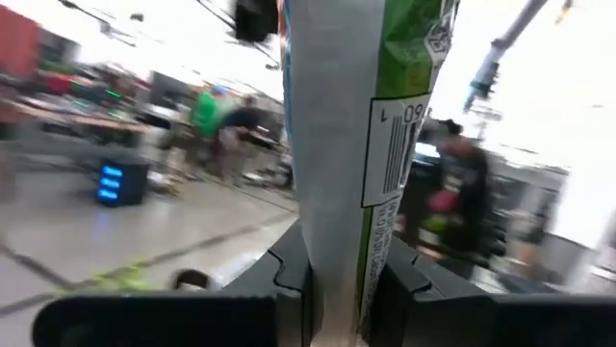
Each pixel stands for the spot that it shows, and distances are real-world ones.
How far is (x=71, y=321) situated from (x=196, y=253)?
322.1 cm

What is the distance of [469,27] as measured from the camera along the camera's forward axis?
329.4 cm

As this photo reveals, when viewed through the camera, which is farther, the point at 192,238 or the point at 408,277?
the point at 192,238

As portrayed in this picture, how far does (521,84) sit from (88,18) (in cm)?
533.8

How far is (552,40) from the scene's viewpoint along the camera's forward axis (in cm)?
351.8

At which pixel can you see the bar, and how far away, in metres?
[356, 145], 0.060 metres

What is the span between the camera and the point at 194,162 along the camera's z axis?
15.509 feet

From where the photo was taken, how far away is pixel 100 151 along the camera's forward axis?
12.379 feet

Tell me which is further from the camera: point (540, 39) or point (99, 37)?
point (99, 37)

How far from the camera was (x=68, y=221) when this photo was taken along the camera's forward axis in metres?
2.83

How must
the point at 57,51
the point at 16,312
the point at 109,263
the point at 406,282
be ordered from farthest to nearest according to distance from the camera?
the point at 57,51, the point at 109,263, the point at 16,312, the point at 406,282

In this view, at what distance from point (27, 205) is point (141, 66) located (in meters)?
2.22

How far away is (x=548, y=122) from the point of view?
11.874 ft

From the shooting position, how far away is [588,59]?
11.230ft

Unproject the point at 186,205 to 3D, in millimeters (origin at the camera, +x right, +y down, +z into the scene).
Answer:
(-1610, 384, 4028)

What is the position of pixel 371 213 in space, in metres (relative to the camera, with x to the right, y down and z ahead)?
(0.013, 0.008, 0.066)

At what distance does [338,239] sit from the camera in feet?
0.22

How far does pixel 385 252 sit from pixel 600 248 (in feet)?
15.37
